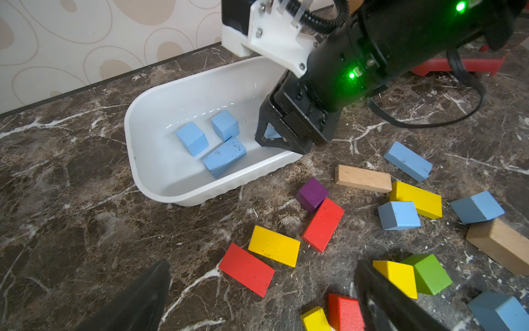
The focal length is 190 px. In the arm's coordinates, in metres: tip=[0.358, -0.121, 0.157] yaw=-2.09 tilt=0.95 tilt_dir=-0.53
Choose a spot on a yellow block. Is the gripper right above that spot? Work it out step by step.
Yellow block: at (272, 245)
Where the gripper would land: (261, 268)
Gap right in the image ≈ 0.014 m
Gap up in the image ≈ 0.024 m
Image right, in the arm's axes = (cos(yaw), sin(yaw)) = (cos(-2.09), sin(-2.09)) = (-0.496, -0.868)
Image up, in the arm's axes = (-sin(yaw), cos(yaw)) = (0.868, -0.496)
Move = gap right × image right + gap up × image up = 0.014 × (-0.496, -0.868) + 0.024 × (0.868, -0.496) = (0.014, -0.024) m
New position = tip + move = (0.358, -0.121) + (0.014, -0.024) = (0.372, -0.145) m
Length of the move = √(0.014² + (-0.024)²) = 0.028 m
Lined up (within 0.02 m)? 0.028 ≥ 0.02, so no
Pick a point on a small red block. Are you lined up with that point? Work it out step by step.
Small red block: at (248, 270)
Where the gripper would land: (261, 268)
Gap right in the image ≈ -0.014 m
Gap up in the image ≈ -0.001 m
Image right, in the arm's axes = (cos(yaw), sin(yaw)) = (cos(-2.09), sin(-2.09)) = (-0.496, -0.868)
Image up, in the arm's axes = (-sin(yaw), cos(yaw)) = (0.868, -0.496)
Move = gap right × image right + gap up × image up = -0.014 × (-0.496, -0.868) + (-0.001) × (0.868, -0.496) = (0.006, 0.013) m
New position = tip + move = (0.358, -0.121) + (0.006, 0.013) = (0.364, -0.108) m
Length of the move = √(0.006² + 0.013²) = 0.014 m
Lined up (within 0.02 m)? 0.014 < 0.02, so yes
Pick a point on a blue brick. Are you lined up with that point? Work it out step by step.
Blue brick: at (406, 160)
Where the gripper would land: (261, 268)
Gap right in the image ≈ 0.220 m
Gap up in the image ≈ 0.135 m
Image right, in the arm's axes = (cos(yaw), sin(yaw)) = (cos(-2.09), sin(-2.09)) = (-0.496, -0.868)
Image up, in the arm's axes = (-sin(yaw), cos(yaw)) = (0.868, -0.496)
Move = gap right × image right + gap up × image up = 0.220 × (-0.496, -0.868) + 0.135 × (0.868, -0.496) = (0.008, -0.258) m
New position = tip + move = (0.358, -0.121) + (0.008, -0.258) = (0.366, -0.379) m
Length of the move = √(0.008² + (-0.258)²) = 0.258 m
Lined up (within 0.02 m)? 0.258 ≥ 0.02, so no
